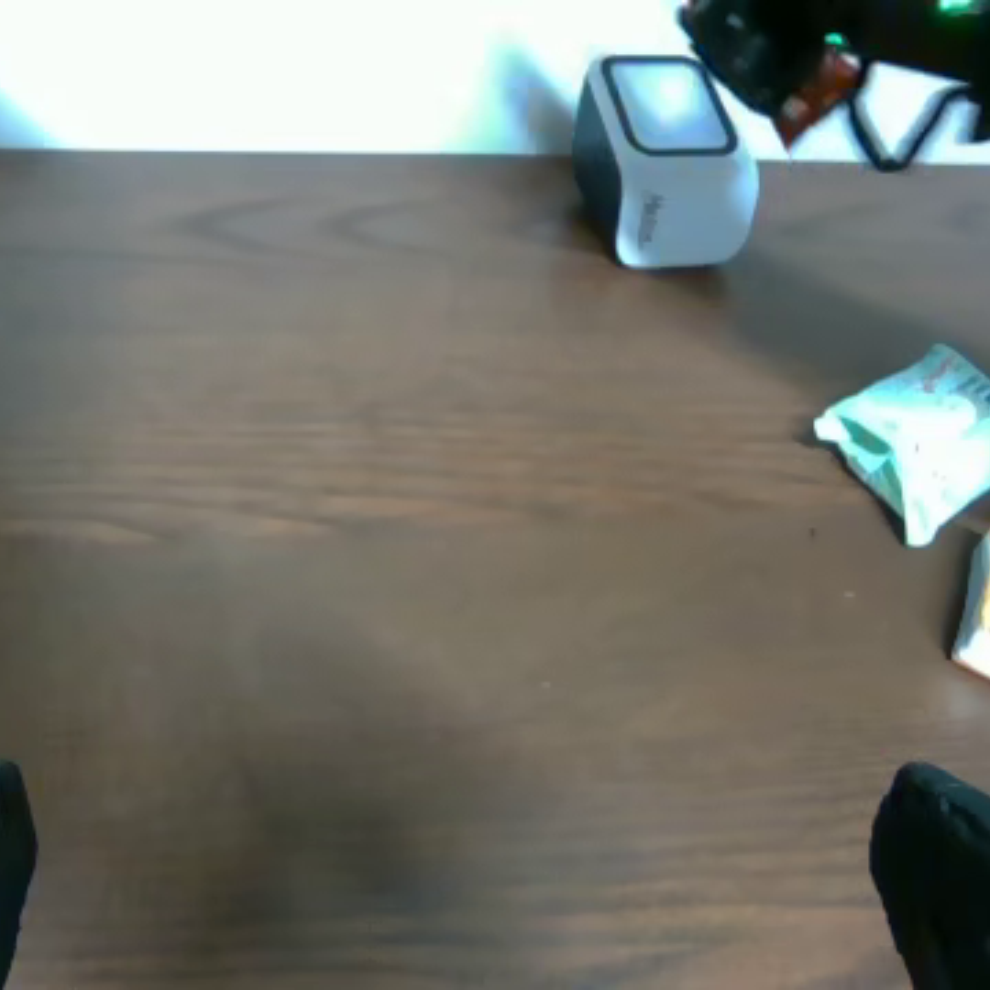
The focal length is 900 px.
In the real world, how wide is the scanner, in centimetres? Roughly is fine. 11
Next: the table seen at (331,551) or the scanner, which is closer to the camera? table
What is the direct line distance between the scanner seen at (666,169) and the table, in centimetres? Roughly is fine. 29
